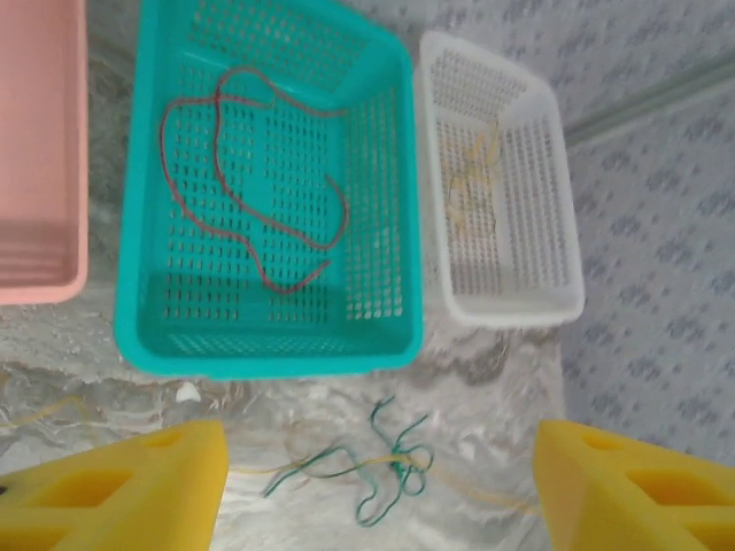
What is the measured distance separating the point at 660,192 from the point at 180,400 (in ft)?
2.410

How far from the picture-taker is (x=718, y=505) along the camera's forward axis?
6.1 centimetres

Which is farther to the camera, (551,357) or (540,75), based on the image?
(551,357)

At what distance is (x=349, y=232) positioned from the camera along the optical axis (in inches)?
20.15

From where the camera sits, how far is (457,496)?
0.566 m

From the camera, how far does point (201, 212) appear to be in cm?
43.4

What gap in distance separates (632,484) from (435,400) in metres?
0.522

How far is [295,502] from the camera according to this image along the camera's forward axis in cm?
44.5

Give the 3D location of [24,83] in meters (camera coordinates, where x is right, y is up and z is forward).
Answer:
(-0.287, 0.159, 0.367)

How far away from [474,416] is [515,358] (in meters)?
0.119

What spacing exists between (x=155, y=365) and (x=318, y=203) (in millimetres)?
270

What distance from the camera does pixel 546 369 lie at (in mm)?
709

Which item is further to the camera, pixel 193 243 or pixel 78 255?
pixel 193 243

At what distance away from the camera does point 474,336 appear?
0.629 metres

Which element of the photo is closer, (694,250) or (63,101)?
(63,101)

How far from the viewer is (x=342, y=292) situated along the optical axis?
0.503 meters

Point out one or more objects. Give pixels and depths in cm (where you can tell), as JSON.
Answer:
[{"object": "pale cable", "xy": [471, 184]}, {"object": "teal basket", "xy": [264, 356], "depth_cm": 35.0}, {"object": "red cable", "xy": [242, 204]}, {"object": "green cable", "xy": [396, 466]}]

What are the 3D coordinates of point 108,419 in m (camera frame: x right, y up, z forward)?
(-0.217, -0.118, 0.366)
